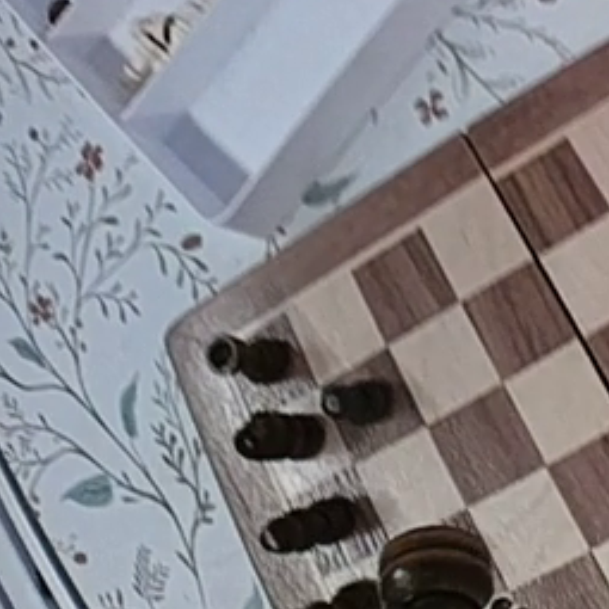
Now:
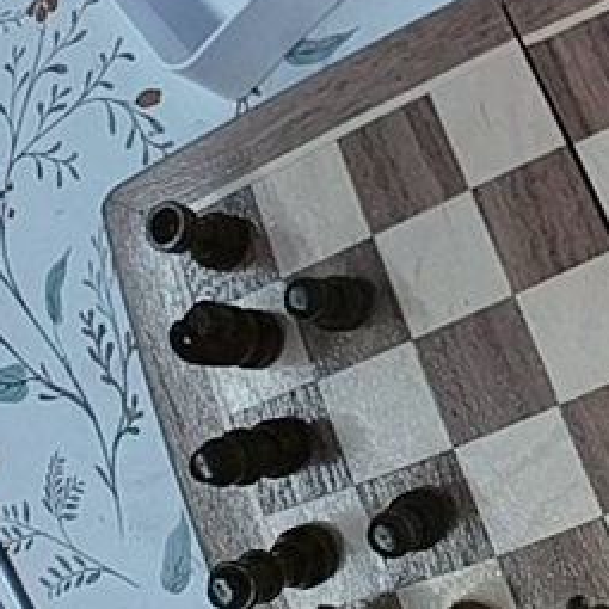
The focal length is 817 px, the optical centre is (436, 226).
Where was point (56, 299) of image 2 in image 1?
[130, 416]
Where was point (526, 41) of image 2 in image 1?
[493, 175]
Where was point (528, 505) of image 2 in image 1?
[531, 547]
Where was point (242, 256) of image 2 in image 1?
[285, 371]
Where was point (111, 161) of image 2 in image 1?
[165, 297]
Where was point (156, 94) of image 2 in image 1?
[197, 239]
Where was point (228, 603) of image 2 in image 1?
out of view
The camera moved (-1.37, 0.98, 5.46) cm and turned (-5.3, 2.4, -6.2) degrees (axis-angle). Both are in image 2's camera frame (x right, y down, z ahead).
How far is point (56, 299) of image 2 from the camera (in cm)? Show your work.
Same point in image 1: (130, 416)
Lens distortion: too large to triangulate
Estimated depth ≈ 27.9 cm
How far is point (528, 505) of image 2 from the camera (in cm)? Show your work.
Same point in image 1: (531, 547)
Lens distortion: too large to triangulate
Estimated depth ≈ 19.8 cm
